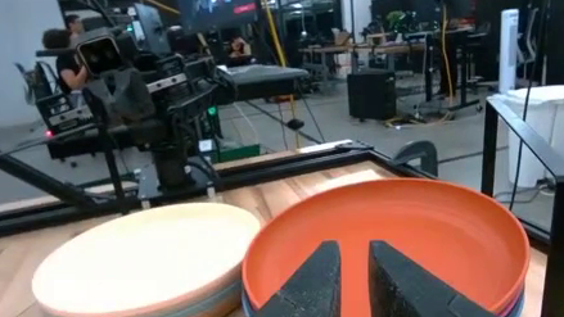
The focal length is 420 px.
Input: What's the depth of pixel (359, 57) in this frame?
A. 0.455 meters
B. 0.995 meters
C. 4.755 meters
D. 2.175 meters
Output: C
Input: Is pixel (199, 222) nearer to the camera than pixel (203, 9), or the other way round?
A. pixel (199, 222)
B. pixel (203, 9)
Output: A
Input: Distance of pixel (298, 80) from camera < 0.5 meters?
A. Yes
B. No
Output: B
